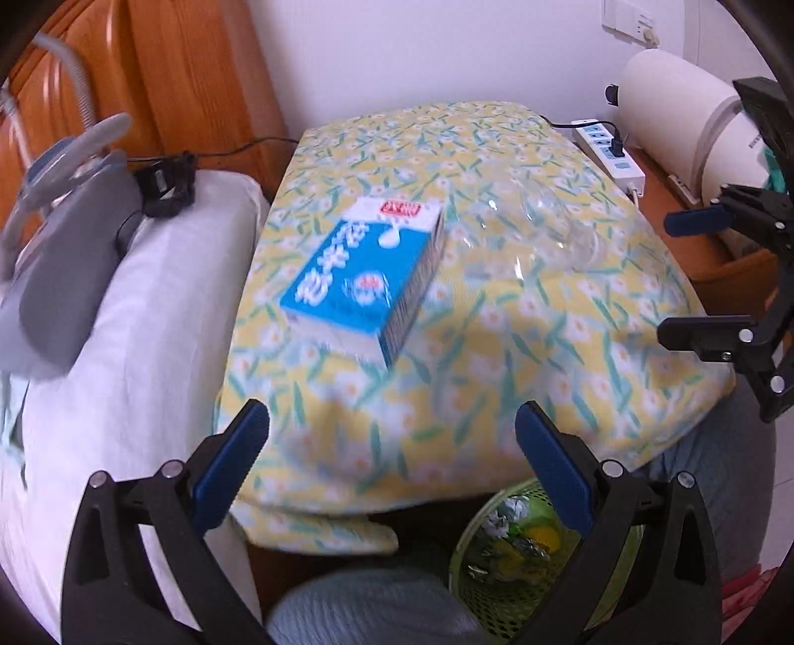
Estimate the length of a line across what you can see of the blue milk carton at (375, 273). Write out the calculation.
Real span: about 6.8 cm
Opposite edges: (318, 248), (423, 294)
Span in pixels = sqrt((423 - 318)^2 + (294 - 248)^2) = 115 px
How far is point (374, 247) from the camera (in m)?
0.17
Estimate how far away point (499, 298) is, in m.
0.19
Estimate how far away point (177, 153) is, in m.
0.29
